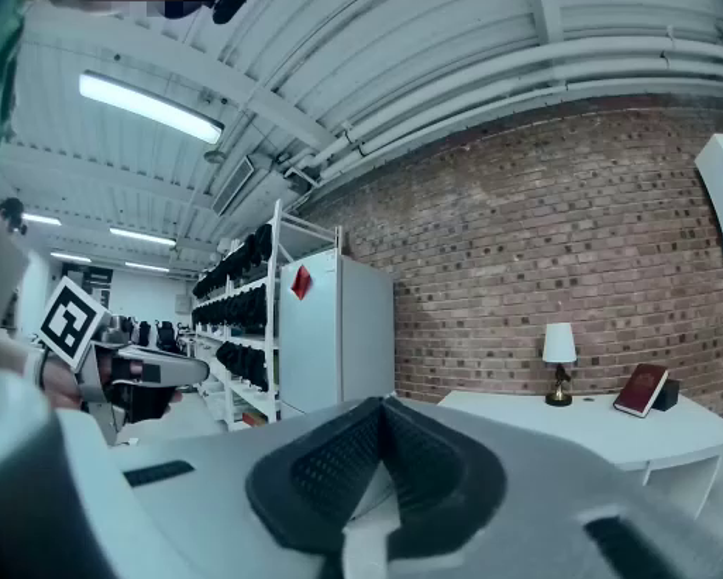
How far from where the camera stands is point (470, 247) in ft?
3.860

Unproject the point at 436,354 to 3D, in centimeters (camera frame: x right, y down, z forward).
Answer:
(45.9, 40.2, 123.5)

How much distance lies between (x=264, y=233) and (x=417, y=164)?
1.243 metres

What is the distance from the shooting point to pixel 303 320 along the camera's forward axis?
112.1 cm

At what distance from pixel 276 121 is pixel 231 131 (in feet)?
2.025

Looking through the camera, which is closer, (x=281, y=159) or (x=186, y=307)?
(x=281, y=159)

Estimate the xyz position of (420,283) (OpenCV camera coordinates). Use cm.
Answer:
(39.0, -3.8, 137.0)

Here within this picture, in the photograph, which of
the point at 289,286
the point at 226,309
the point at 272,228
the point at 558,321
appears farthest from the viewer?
the point at 226,309

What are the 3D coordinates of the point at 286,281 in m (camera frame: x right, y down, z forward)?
(-0.454, -0.052, 1.273)

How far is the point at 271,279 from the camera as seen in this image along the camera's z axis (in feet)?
4.367

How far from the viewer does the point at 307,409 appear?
1034mm

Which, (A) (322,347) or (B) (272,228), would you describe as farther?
(B) (272,228)

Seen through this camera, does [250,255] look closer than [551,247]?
No

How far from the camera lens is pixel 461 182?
125.1 centimetres

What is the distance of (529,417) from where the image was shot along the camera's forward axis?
633 millimetres

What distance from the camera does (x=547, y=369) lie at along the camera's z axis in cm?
81.4

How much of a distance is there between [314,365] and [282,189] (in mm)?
1960

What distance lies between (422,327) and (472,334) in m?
0.327

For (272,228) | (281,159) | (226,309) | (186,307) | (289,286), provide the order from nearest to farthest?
(289,286) → (272,228) → (226,309) → (281,159) → (186,307)

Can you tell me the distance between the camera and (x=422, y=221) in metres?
1.417

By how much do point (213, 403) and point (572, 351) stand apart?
9.639ft

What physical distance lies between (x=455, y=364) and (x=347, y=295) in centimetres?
75.4

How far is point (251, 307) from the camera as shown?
4.163ft
